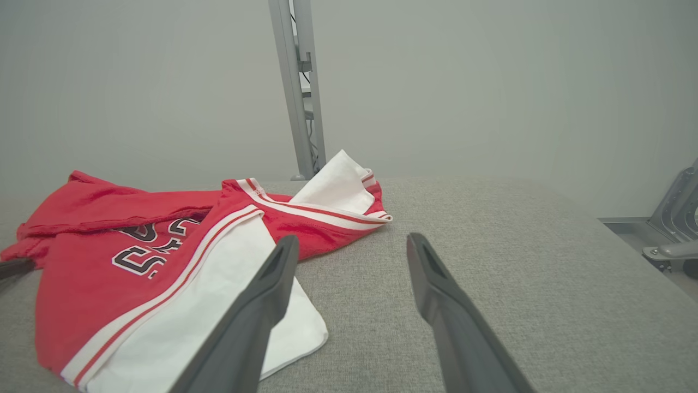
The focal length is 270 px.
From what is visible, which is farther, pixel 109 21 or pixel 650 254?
pixel 650 254

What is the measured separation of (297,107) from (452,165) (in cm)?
38.9

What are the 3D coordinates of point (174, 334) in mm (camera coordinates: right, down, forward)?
(-105, 70, 158)

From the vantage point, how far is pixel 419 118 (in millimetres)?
599

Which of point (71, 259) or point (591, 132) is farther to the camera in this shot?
point (591, 132)

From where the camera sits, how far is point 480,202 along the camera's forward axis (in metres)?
0.31

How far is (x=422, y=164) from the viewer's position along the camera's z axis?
0.66m

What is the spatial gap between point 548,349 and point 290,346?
0.513 feet

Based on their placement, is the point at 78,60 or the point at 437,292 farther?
the point at 78,60

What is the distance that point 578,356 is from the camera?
157 mm

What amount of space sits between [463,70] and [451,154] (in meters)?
0.18

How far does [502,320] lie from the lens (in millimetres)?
178

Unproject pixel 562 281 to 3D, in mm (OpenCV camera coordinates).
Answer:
(166, 51, 206)

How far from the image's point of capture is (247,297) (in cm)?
7.4

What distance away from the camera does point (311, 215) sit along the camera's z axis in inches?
8.82

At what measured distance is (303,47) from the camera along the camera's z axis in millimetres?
526

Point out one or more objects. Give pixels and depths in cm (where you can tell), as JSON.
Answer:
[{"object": "metal bracket", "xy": [674, 218]}, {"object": "garment", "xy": [164, 256]}, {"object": "metal post", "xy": [297, 93], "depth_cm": 57.2}]

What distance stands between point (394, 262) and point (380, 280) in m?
0.02
